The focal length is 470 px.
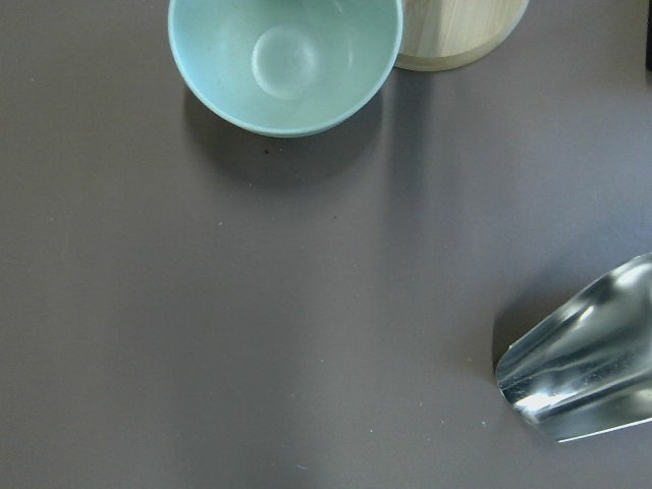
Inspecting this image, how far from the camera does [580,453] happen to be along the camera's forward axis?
1.031 feet

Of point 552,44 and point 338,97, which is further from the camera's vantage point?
point 552,44

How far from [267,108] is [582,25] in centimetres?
22.9

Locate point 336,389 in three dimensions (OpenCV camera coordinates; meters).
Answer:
(0.006, 0.098, 0.315)

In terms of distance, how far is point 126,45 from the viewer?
326 mm

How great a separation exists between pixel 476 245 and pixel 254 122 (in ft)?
0.550

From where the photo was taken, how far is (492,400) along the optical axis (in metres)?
0.316

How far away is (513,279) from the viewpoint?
1.051ft

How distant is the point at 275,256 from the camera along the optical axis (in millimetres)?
319

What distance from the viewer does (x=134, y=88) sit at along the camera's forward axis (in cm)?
32.4

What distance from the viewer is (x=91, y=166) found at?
32.1 centimetres

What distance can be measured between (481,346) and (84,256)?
0.901 ft

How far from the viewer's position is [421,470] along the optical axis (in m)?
0.313

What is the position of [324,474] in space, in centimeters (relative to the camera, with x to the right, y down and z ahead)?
(-0.2, 15.3, 31.2)

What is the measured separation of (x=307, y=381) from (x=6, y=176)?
0.247 metres

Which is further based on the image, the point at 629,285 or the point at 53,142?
the point at 53,142

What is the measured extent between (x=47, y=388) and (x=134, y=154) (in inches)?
6.58

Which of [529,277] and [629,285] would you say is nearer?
[629,285]

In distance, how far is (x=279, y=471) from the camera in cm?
31.2

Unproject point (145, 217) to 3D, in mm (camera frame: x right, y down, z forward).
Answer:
(-123, -17, 319)

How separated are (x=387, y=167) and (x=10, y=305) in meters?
0.271
